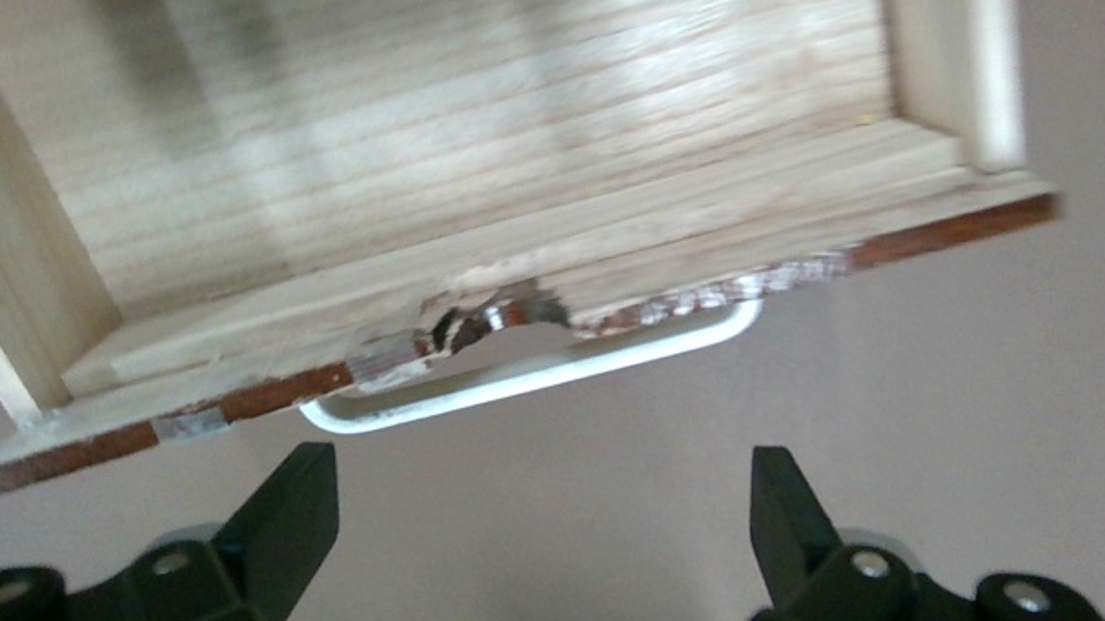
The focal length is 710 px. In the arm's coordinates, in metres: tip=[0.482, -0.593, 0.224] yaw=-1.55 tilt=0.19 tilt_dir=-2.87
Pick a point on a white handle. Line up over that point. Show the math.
White handle: pixel (547, 366)
Spot straight below the gripper: (547, 311)
Gap right in the image ≈ 0.000 m
Gap up in the image ≈ -0.012 m
Image right, in the arm's axes = (cos(yaw), sin(yaw)) = (cos(-1.55), sin(-1.55)) = (0.021, -1.000)
Image up, in the arm's axes = (-sin(yaw), cos(yaw)) = (1.000, 0.021)
Move = gap right × image right + gap up × image up = 0.000 × (0.021, -1.000) + (-0.012) × (1.000, 0.021) = (-0.012, 0.000) m
Goal = tip + move = (0.482, -0.593) + (-0.012, 0.000) = (0.470, -0.593) m
Length of the move = √((-0.012)² + 0.000²) = 0.012 m
Lined up before moving (within 0.02 m)? 0.012 < 0.02, so yes
